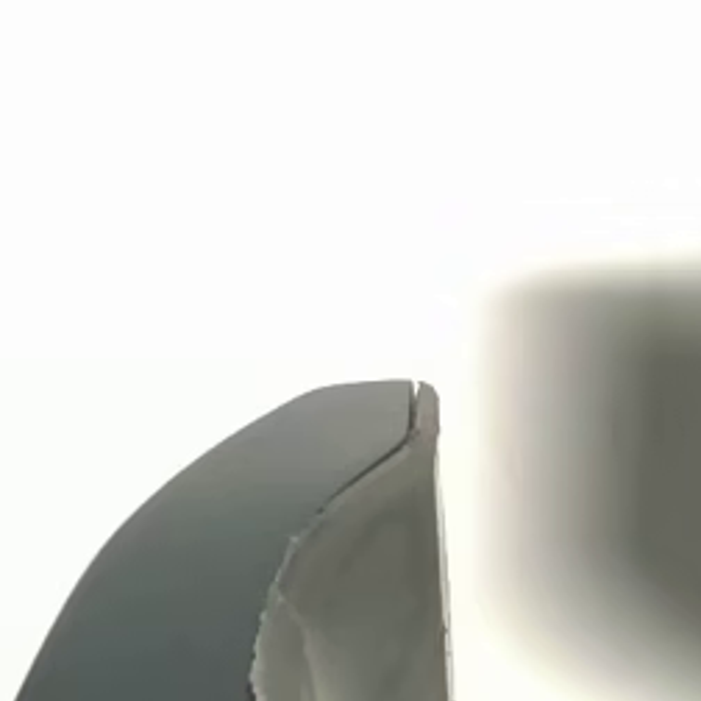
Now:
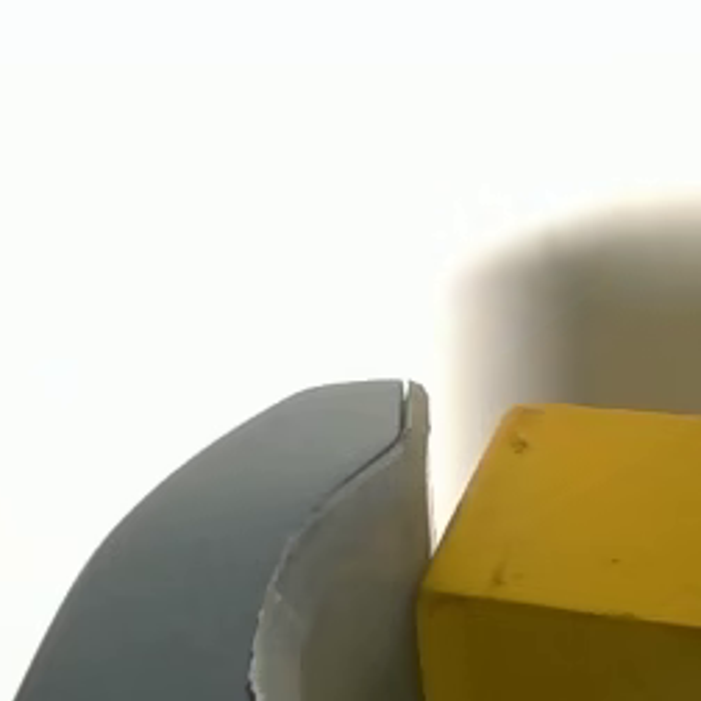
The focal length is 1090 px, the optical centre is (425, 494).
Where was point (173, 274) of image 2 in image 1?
out of view
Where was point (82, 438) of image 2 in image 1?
out of view
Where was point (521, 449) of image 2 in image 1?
out of view
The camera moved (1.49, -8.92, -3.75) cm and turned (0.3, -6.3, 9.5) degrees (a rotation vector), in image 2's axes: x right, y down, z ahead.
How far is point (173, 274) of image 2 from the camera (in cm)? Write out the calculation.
Same point in image 1: out of view, so can't triangulate
Depth by eye ≈ 18.8 cm
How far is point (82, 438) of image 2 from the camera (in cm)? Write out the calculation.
Same point in image 1: out of view, so can't triangulate
Depth by eye ≈ 21.7 cm
